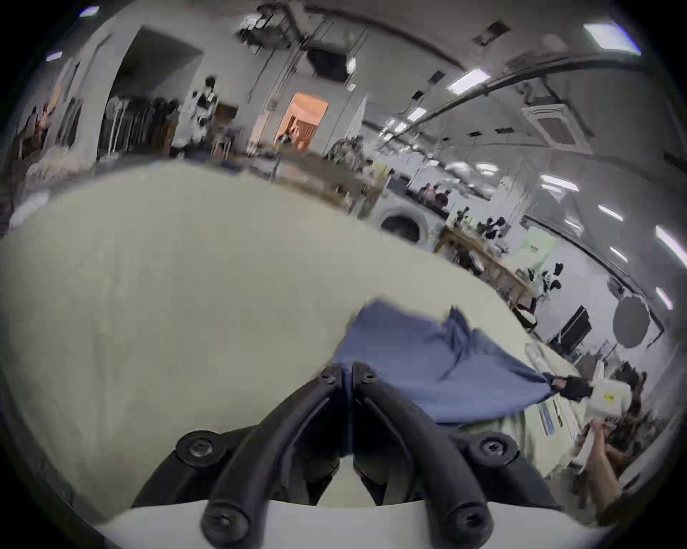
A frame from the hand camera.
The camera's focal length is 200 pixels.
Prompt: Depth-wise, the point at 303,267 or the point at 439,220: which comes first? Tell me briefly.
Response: The point at 303,267.

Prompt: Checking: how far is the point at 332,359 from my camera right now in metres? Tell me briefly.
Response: Somewhere near 0.255 metres.

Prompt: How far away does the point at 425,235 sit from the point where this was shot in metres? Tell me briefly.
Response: About 1.567 metres.

